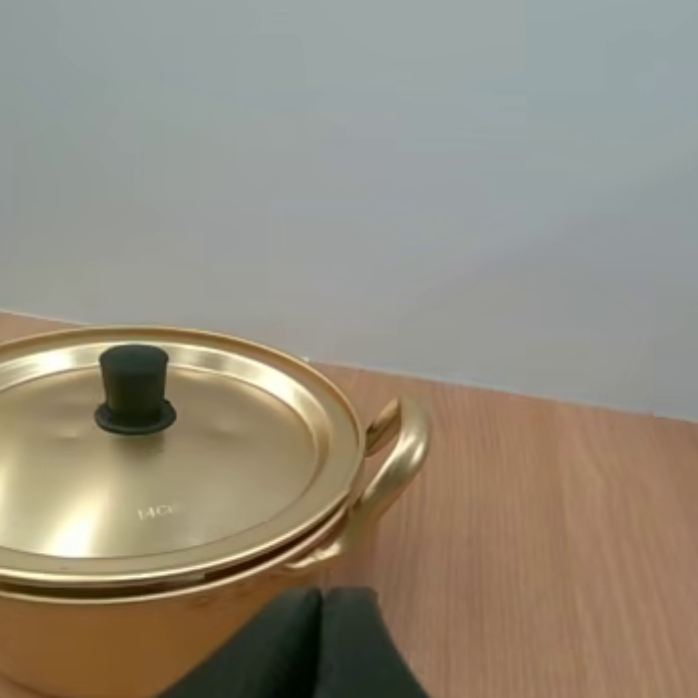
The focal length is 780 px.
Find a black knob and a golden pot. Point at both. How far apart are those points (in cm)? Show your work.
Black knob: at (137, 410), depth: about 27.3 cm
Golden pot: at (113, 490), depth: about 24.8 cm
Gap across the image: about 2.6 cm
Depth gap = 27.3 - 24.8 = 2.5 cm
Distance = sqrt(gap across the image^2 + depth gap^2) = sqrt(2.6^2 + 2.5^2) = 3.6 cm
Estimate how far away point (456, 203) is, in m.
0.446
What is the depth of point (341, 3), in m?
0.396
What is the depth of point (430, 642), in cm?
31.1
